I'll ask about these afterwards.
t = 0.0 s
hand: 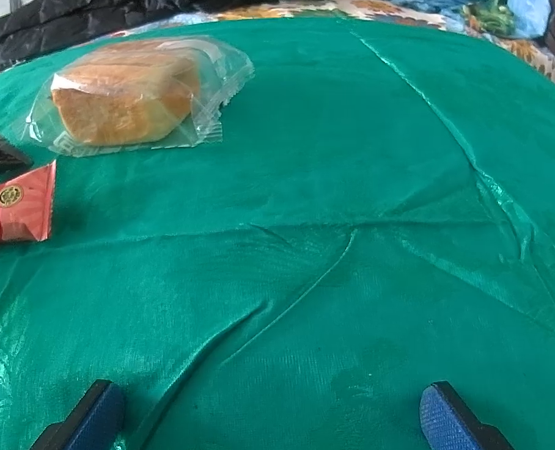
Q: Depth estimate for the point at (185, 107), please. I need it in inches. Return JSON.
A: {"estimate_in": 7.7}
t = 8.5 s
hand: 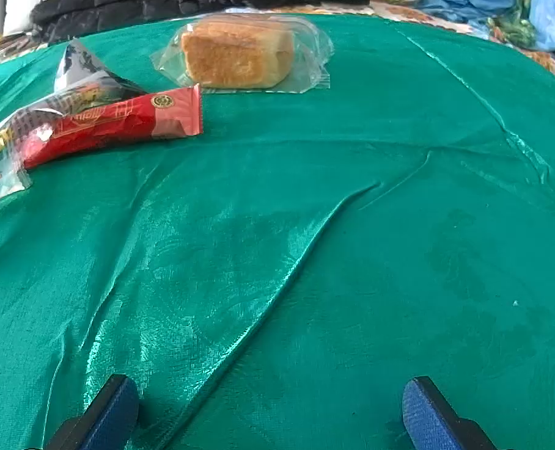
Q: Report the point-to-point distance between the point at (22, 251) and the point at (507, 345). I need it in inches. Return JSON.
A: {"estimate_in": 8.7}
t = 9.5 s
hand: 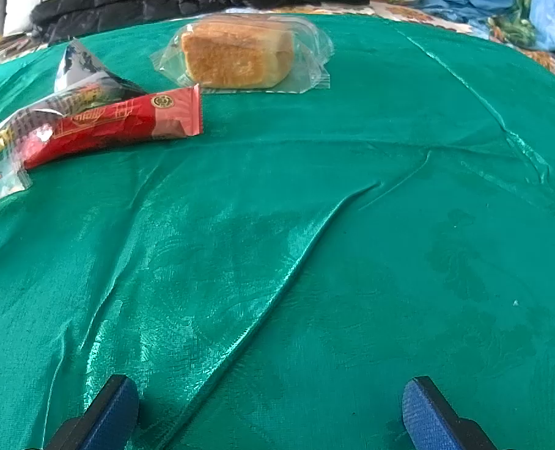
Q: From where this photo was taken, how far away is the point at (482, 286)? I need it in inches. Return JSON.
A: {"estimate_in": 5.7}
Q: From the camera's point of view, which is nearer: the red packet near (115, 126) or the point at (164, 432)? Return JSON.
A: {"estimate": "point at (164, 432)"}
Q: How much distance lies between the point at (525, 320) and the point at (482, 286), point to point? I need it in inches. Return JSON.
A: {"estimate_in": 1.0}
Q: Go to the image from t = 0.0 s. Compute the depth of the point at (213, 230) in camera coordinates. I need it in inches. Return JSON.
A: {"estimate_in": 6.2}
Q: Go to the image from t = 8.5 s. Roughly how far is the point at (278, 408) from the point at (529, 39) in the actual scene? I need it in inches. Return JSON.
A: {"estimate_in": 47.1}
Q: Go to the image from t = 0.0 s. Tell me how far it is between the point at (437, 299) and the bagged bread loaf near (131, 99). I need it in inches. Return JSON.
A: {"estimate_in": 7.0}
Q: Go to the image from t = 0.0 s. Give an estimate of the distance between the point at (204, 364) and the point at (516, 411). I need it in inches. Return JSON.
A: {"estimate_in": 4.3}
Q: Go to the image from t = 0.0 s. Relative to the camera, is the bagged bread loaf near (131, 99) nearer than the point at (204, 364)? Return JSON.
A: {"estimate": false}
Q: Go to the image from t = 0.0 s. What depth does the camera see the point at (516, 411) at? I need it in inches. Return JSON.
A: {"estimate_in": 3.9}
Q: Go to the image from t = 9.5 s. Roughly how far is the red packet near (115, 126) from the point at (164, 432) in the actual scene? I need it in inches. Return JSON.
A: {"estimate_in": 6.7}
